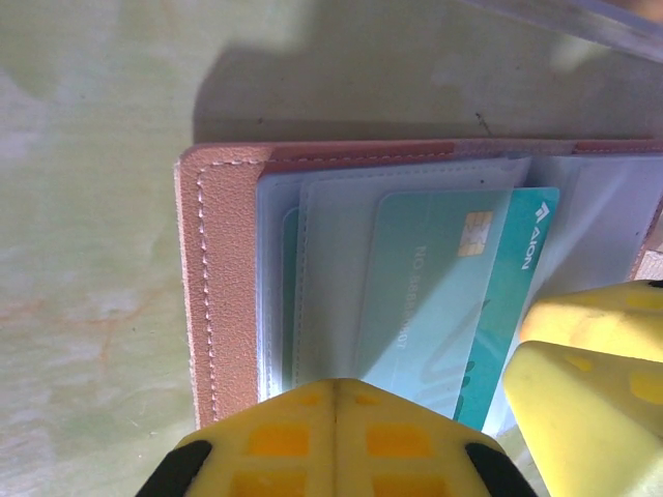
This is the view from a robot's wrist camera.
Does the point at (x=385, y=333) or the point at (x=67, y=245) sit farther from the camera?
The point at (x=385, y=333)
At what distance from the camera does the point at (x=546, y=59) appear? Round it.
4 inches
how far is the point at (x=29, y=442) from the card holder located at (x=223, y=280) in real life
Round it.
2 inches
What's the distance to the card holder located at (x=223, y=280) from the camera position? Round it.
3 inches
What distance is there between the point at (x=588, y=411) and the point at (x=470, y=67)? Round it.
3 inches
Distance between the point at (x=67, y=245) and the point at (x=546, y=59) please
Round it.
4 inches
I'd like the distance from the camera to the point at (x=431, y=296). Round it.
4 inches
